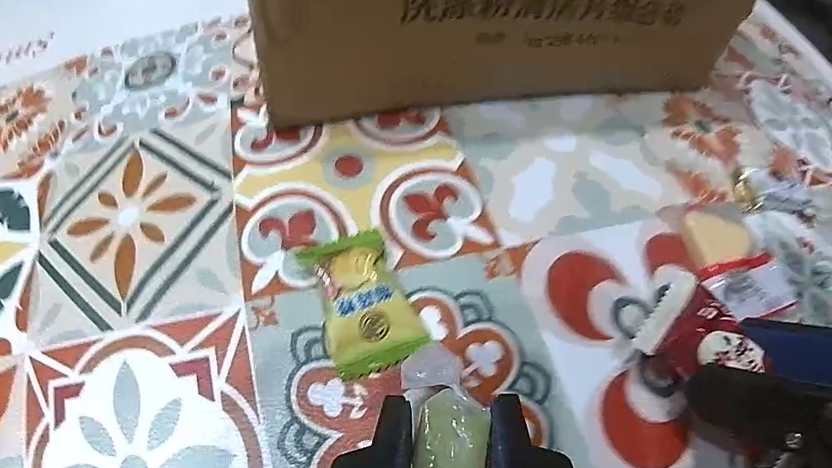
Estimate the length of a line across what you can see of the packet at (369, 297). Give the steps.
Real size ≈ 2.4 cm
Edges: (324, 314), (400, 287)
Size in the image = √((400 - 324)² + (314 - 287)²) = 81 px
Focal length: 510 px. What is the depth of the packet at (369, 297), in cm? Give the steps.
Distance = focal length · real size / size in the image = 510 · 2.4 / 81 = 15.1 cm
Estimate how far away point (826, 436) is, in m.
0.088
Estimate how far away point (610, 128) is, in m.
0.224
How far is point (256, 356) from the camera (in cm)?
15.0
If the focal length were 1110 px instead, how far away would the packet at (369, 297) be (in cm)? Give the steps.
Distance = focal length · real size / size in the image = 1110 · 2.4 / 81 = 32.9 cm
